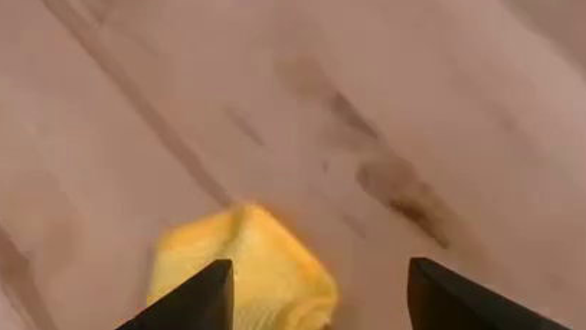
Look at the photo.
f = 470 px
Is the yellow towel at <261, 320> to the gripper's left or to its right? left
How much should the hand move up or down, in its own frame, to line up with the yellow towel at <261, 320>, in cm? down: 2.4cm
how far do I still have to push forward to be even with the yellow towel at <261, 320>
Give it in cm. 1.8cm
